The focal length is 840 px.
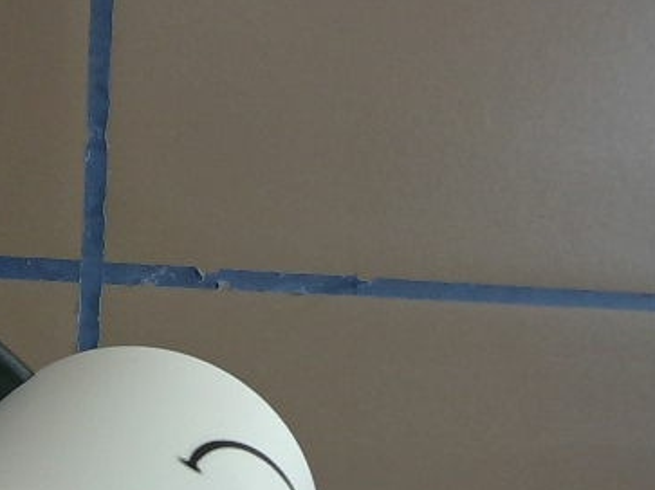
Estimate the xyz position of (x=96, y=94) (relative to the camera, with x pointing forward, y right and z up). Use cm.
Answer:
(35.8, -10.1, 6.6)

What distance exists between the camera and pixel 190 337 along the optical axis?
1.224 ft

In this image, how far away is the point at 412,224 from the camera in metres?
0.42

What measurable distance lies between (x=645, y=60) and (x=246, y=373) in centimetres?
28.6

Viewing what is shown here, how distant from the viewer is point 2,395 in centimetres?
18.0

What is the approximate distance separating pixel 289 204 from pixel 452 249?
0.297 ft

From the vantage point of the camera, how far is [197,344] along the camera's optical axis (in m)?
0.37

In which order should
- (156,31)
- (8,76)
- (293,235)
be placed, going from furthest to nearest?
(293,235)
(156,31)
(8,76)

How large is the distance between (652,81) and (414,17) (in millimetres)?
152

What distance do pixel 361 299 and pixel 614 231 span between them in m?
0.16

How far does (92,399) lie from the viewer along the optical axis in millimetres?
145

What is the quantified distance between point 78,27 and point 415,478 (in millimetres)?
266

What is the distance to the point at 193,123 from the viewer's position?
37.6cm

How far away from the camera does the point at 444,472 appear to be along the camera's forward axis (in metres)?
0.43

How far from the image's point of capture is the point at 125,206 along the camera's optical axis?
14.26 inches

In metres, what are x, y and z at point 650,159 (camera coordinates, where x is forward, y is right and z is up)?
(0.485, 0.178, 0.047)

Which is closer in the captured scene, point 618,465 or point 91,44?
point 91,44

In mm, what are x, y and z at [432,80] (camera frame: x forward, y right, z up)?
(429, 52, 83)

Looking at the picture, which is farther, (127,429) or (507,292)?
(507,292)

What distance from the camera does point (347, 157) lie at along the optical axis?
1.339 ft

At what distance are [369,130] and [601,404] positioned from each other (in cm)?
19.8

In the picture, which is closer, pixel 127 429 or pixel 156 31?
pixel 127 429

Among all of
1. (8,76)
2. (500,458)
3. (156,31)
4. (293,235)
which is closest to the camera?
(8,76)
